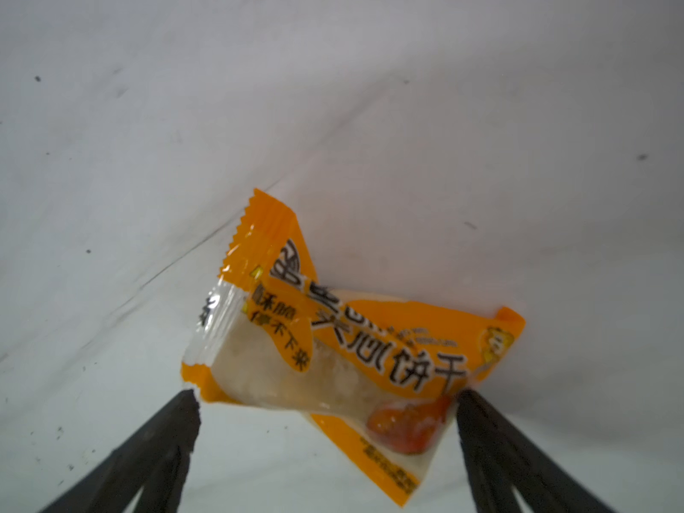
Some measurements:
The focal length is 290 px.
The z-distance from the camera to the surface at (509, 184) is 9cm.
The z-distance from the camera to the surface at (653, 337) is 9cm.
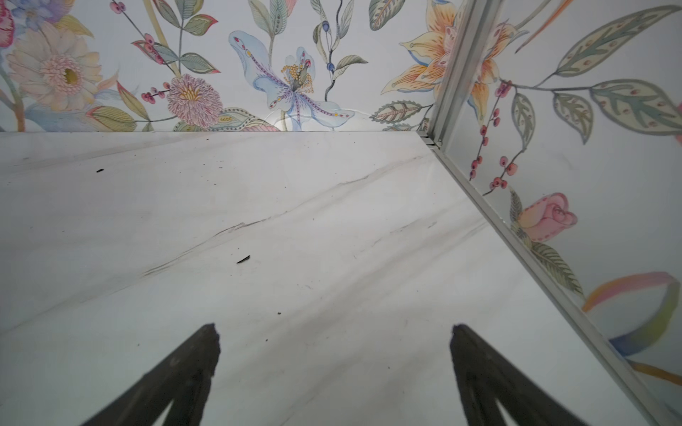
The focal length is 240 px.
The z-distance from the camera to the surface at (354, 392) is 16cm.
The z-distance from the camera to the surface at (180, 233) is 25cm.
